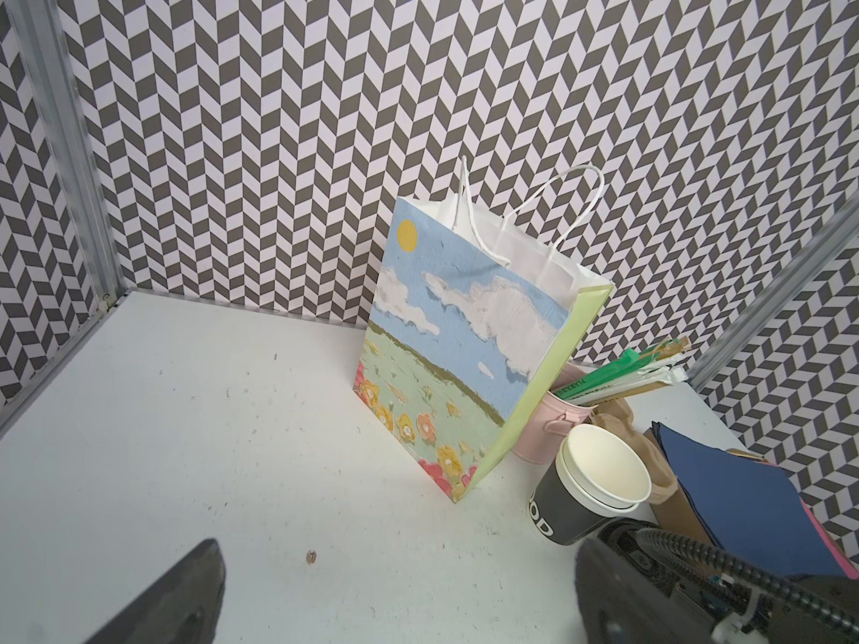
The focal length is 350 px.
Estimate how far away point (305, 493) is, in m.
0.404
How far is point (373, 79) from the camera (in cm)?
46.9
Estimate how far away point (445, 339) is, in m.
0.382
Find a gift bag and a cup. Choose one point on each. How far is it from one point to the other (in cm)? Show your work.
Gift bag: at (487, 307), depth ~ 33.1 cm
Cup: at (569, 513), depth ~ 39.8 cm
Gap across the image ~ 23.1 cm
Depth gap = 39.8 - 33.1 = 6.7 cm
Distance = sqrt(gap across the image**2 + depth gap**2) = sqrt(23.1**2 + 6.7**2) = 24.1 cm
